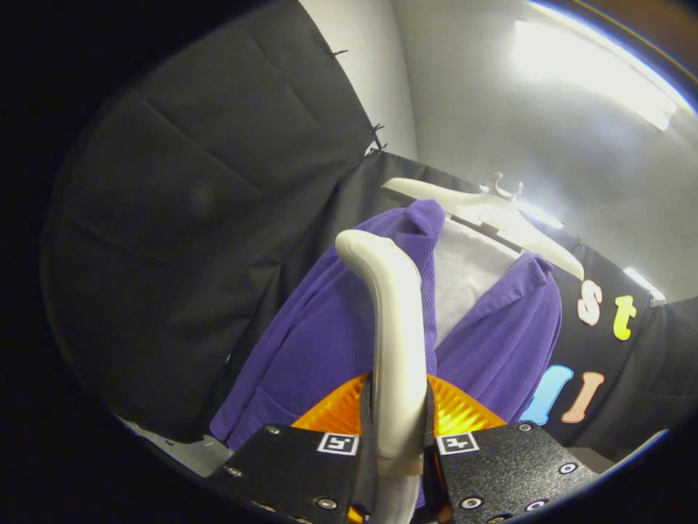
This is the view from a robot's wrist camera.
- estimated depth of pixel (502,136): 6.3 ft.
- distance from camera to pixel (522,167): 6.7 ft.
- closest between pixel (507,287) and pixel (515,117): Pixel (507,287).
